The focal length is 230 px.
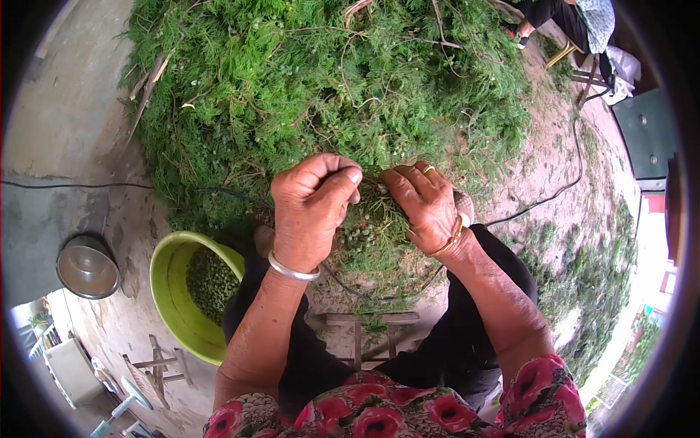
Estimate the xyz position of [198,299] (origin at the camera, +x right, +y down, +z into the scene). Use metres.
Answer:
(-0.561, 0.350, 0.704)

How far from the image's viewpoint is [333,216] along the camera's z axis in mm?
194

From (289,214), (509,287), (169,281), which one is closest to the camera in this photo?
(289,214)

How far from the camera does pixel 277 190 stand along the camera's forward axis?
192 millimetres

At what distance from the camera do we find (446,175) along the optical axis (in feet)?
2.20

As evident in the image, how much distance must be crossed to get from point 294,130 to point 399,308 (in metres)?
0.67

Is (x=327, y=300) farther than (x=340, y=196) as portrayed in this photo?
Yes

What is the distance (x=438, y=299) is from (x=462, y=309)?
1.284 ft

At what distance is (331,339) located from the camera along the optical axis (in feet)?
2.31

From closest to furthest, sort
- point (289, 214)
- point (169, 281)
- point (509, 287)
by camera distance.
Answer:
point (289, 214) < point (509, 287) < point (169, 281)

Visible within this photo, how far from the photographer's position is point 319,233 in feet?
0.62

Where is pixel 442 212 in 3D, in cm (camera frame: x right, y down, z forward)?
(10.8, 0.2, 22.1)

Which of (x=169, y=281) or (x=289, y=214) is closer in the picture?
(x=289, y=214)

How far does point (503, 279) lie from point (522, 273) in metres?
0.08

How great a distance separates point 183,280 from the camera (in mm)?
679

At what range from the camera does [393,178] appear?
23.6 centimetres

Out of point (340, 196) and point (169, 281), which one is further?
point (169, 281)

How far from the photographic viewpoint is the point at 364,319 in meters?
0.67

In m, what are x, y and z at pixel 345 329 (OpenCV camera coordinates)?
(0.017, 0.415, 0.704)

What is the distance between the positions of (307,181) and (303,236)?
0.05 metres

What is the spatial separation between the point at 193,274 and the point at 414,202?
0.84 m

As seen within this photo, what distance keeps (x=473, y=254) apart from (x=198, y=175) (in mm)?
695

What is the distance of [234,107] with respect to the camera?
42.4 centimetres
